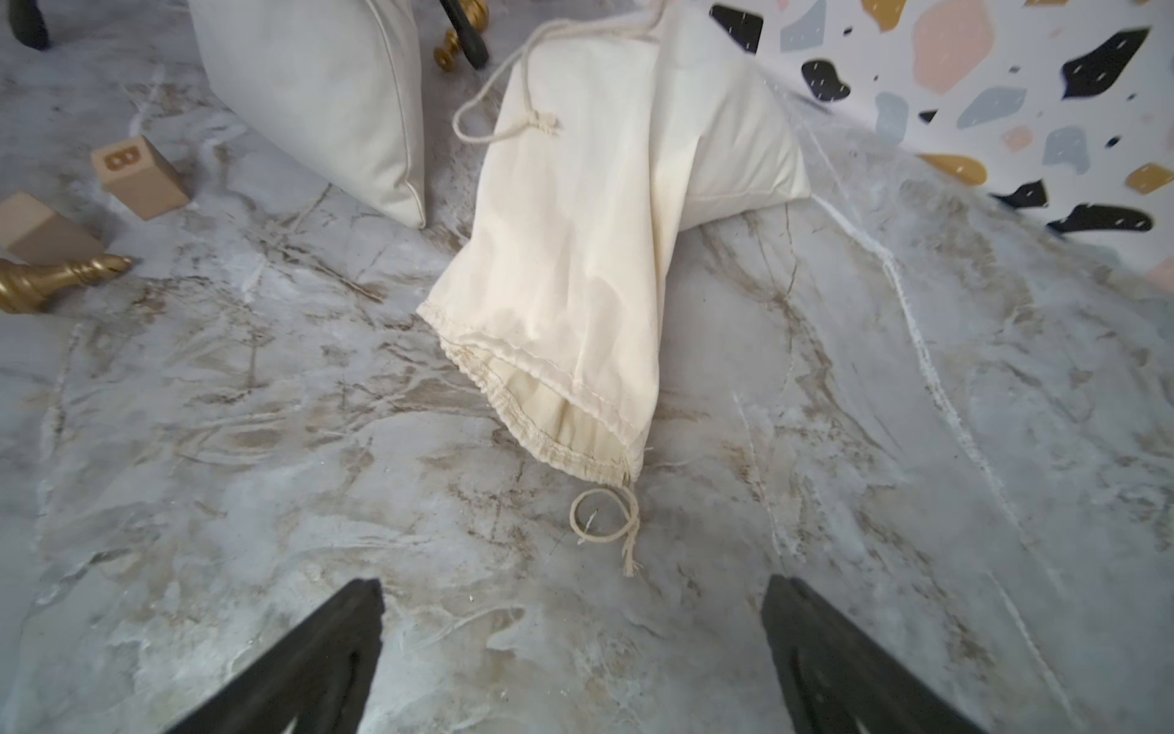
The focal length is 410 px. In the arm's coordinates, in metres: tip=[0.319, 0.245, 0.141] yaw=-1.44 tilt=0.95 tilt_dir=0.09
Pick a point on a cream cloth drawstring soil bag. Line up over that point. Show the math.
Cream cloth drawstring soil bag: at (646, 141)
Spot straight below the gripper: (564, 596)
Offset right in the picture ~ 0.034 m
Offset up in the picture ~ 0.193 m
Picture right, in the arm's axes = (cos(yaw), sin(yaw)) = (cos(-1.44), sin(-1.44)) = (0.130, -0.991)
Picture up, in the arm's axes = (-sin(yaw), cos(yaw)) = (0.991, 0.130)
Move = offset right * picture right + offset up * picture up = 0.034 * (0.130, -0.991) + 0.193 * (0.991, 0.130) = (0.196, -0.009) m
Target = tip + move = (0.319, 0.245) + (0.196, -0.009) = (0.515, 0.236) m
Distance to move = sqrt(0.196**2 + (-0.009)**2) = 0.196 m
Lined up already (within 0.02 m)? 0.196 >= 0.02, so no
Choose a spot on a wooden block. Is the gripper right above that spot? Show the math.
Wooden block: at (136, 174)
Spot straight below the gripper: (564, 596)
Offset right in the picture ~ -0.270 m
Offset up in the picture ~ 0.211 m
Picture right, in the arm's axes = (cos(yaw), sin(yaw)) = (cos(-1.44), sin(-1.44)) = (0.130, -0.991)
Picture up, in the arm's axes = (-sin(yaw), cos(yaw)) = (0.991, 0.130)
Move = offset right * picture right + offset up * picture up = -0.270 * (0.130, -0.991) + 0.211 * (0.991, 0.130) = (0.174, 0.295) m
Target = tip + move = (0.319, 0.245) + (0.174, 0.295) = (0.493, 0.540) m
Distance to move = sqrt(0.174**2 + 0.295**2) = 0.342 m
Lined up (within 0.02 m)? 0.342 >= 0.02, so no
